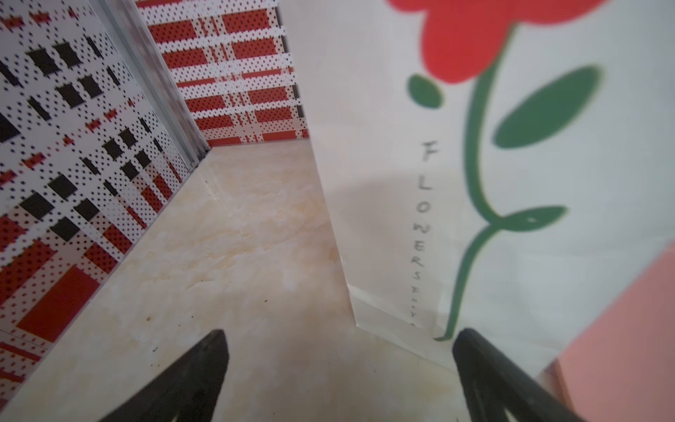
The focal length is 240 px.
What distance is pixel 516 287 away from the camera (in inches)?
3.43

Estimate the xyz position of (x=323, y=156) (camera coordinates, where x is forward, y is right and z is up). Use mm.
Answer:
(87, -7, 18)

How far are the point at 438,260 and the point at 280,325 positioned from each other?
156 millimetres

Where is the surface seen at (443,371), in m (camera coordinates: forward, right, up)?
(0.164, 0.071, -0.106)

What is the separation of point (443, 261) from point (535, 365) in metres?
0.09

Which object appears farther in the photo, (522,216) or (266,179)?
(266,179)

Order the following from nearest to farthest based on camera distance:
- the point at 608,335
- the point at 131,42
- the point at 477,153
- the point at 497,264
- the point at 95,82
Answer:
the point at 477,153 → the point at 497,264 → the point at 608,335 → the point at 95,82 → the point at 131,42

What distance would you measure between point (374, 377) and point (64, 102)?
0.43 meters

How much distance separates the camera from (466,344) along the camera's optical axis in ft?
0.27

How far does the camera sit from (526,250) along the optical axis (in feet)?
0.25

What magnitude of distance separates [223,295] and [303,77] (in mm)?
216

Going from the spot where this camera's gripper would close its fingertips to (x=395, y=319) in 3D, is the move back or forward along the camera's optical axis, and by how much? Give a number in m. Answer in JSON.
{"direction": "forward", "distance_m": 0.055}

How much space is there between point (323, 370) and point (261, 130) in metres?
0.42

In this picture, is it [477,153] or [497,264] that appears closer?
[477,153]

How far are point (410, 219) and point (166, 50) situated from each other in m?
0.48

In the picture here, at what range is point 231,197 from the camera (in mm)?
330

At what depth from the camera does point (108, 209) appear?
321mm

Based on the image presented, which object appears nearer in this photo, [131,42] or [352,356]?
[352,356]

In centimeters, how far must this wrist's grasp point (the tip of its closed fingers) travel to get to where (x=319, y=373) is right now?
10.0

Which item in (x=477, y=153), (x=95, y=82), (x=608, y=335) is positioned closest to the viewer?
(x=477, y=153)

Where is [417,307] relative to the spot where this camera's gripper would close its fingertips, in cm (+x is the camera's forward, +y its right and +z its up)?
(3.1, 4.1, 0.2)

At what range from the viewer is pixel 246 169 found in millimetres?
376

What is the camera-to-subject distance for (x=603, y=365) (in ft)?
0.51

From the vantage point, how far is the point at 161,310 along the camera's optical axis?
219mm

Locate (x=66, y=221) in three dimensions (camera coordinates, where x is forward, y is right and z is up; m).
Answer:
(0.275, -0.323, -0.014)

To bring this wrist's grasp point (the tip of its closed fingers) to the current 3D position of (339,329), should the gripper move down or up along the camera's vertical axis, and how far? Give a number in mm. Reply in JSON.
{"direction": "down", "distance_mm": 40}

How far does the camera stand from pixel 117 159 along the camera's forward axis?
13.19 inches
